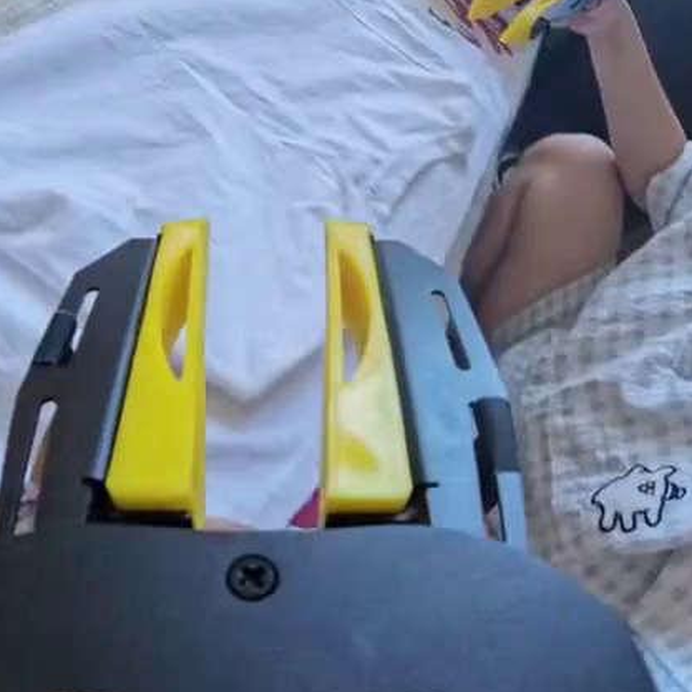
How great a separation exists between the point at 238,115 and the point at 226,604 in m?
0.335

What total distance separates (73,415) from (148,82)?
1.026 ft

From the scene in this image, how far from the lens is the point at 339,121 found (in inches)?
13.75

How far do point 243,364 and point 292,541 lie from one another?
0.204 m

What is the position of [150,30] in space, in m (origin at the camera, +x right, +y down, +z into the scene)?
(-0.156, -0.250, 0.293)

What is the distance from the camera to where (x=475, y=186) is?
41.0 cm

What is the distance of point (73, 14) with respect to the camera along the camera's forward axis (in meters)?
0.262

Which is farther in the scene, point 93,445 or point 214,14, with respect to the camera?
point 214,14

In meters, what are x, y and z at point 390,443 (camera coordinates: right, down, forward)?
(0.007, 0.016, 0.077)

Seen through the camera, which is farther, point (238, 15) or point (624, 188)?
point (624, 188)

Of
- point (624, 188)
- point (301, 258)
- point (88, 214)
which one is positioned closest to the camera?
point (88, 214)

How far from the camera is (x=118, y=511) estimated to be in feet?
0.216

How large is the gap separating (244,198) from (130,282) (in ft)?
0.730

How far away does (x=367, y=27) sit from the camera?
1.357ft

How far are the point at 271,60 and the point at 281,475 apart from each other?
0.324 metres

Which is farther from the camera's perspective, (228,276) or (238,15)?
(238,15)

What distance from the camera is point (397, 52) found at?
0.419 m

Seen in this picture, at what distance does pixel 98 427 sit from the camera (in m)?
0.069

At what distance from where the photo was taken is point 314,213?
0.311 m

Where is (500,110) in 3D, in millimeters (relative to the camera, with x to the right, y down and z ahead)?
(188, -258, 480)

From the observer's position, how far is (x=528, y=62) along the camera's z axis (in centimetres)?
61.7

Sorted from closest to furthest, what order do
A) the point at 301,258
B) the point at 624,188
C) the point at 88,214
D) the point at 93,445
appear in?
the point at 93,445 < the point at 88,214 < the point at 301,258 < the point at 624,188
